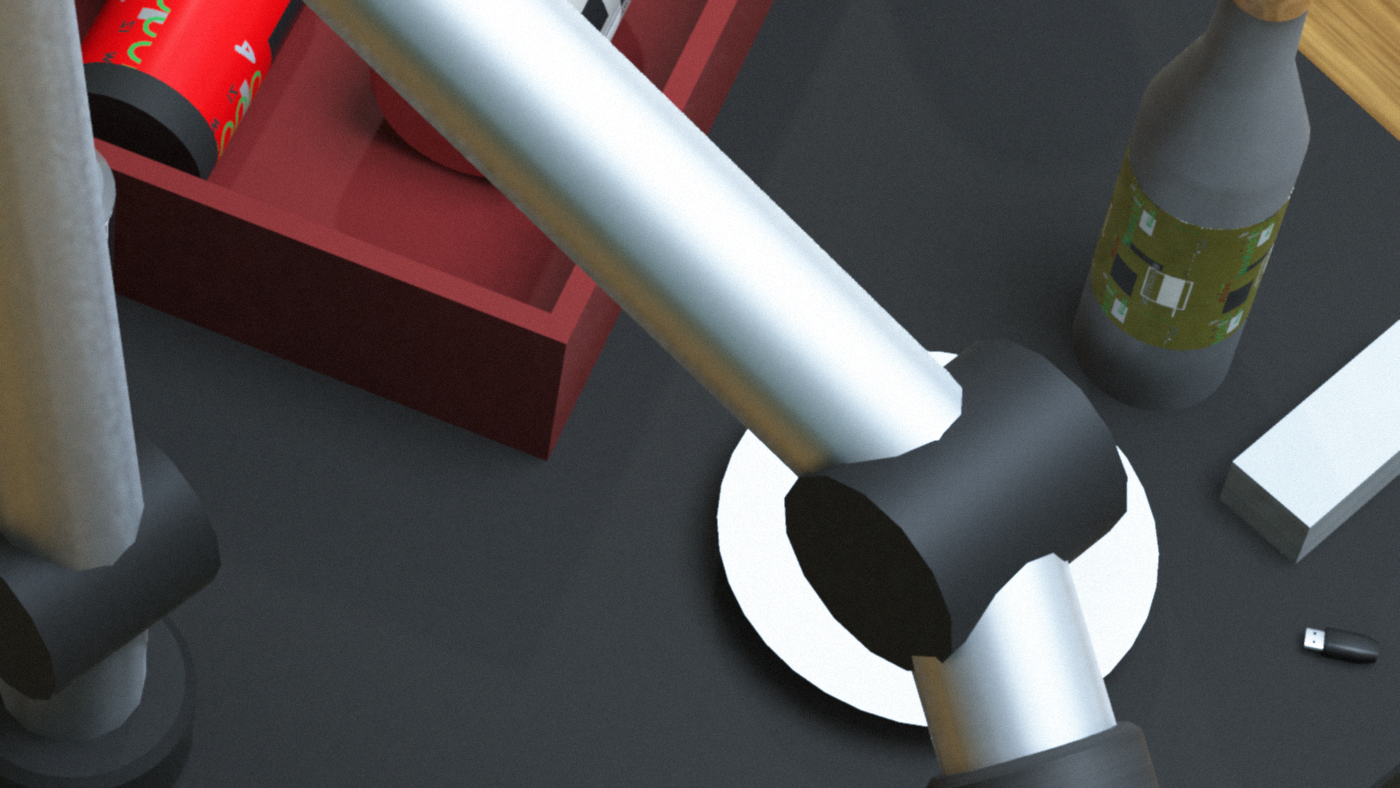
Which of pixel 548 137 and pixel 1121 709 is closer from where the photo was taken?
pixel 548 137

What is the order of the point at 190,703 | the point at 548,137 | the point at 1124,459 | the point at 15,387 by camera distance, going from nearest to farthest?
1. the point at 548,137
2. the point at 15,387
3. the point at 190,703
4. the point at 1124,459

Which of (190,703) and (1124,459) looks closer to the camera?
(190,703)

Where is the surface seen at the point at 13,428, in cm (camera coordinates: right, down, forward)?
(-21.2, 1.1, 158.0)

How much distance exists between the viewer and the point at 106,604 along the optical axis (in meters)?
1.637

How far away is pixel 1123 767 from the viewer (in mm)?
1379

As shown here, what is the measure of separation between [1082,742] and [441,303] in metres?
0.471

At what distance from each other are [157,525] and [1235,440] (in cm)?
44.0

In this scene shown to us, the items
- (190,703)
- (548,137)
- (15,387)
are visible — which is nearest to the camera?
(548,137)

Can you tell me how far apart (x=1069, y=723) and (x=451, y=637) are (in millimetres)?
454

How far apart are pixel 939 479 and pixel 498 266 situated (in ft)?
1.753

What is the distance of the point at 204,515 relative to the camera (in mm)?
1655

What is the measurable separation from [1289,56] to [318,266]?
34.6 centimetres

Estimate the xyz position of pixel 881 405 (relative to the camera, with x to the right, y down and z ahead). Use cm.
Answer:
(4.9, 0.3, 137.3)

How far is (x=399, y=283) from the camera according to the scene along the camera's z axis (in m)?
1.787

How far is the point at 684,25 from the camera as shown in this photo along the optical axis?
1.954 m

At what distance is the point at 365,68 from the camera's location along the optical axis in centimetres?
192.5

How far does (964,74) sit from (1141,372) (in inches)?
6.32

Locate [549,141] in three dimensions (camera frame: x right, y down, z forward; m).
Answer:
(-0.040, -0.067, 1.353)

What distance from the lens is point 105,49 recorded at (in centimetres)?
184.1

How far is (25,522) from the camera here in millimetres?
1615

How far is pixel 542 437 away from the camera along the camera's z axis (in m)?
1.829

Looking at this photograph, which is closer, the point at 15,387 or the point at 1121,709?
the point at 15,387
